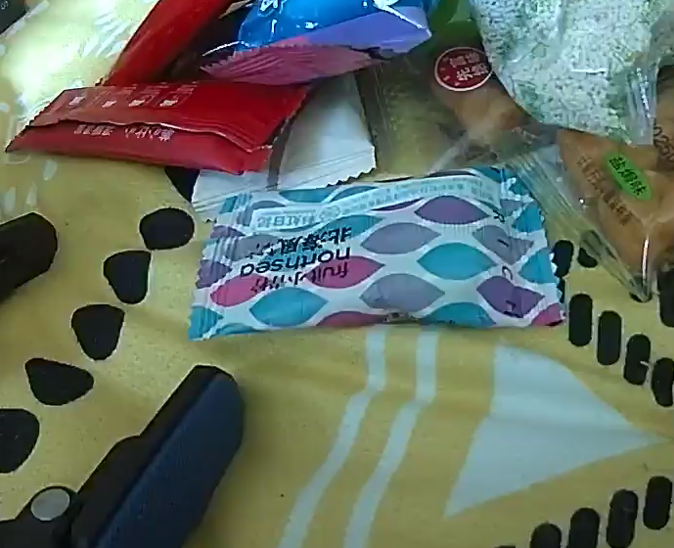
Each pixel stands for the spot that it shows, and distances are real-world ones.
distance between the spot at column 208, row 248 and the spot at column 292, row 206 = 2.2cm
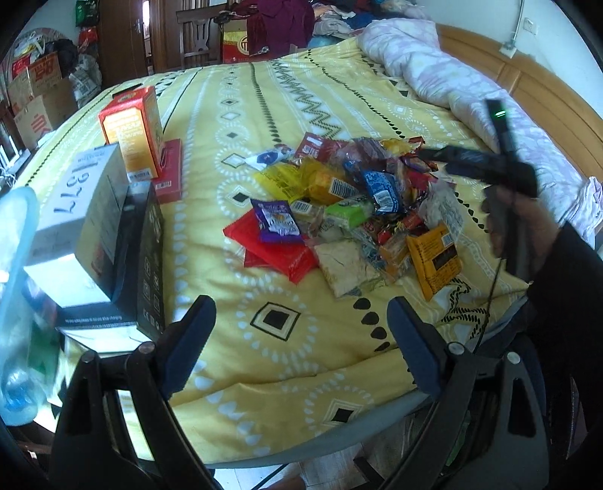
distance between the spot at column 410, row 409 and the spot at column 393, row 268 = 16.2cm
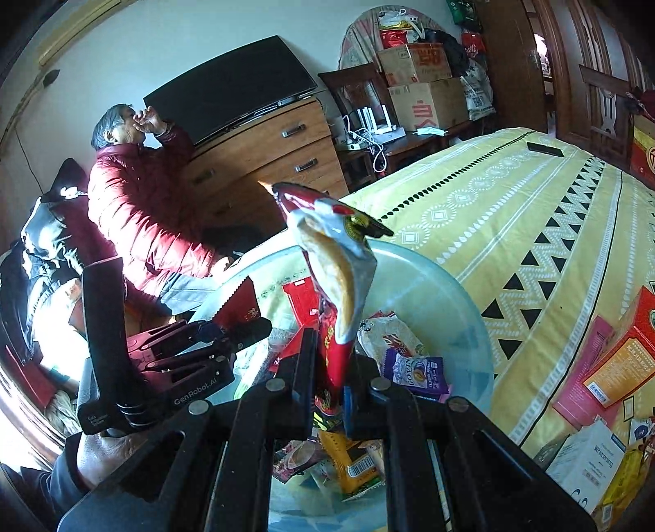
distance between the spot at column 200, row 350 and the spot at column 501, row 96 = 263.3cm
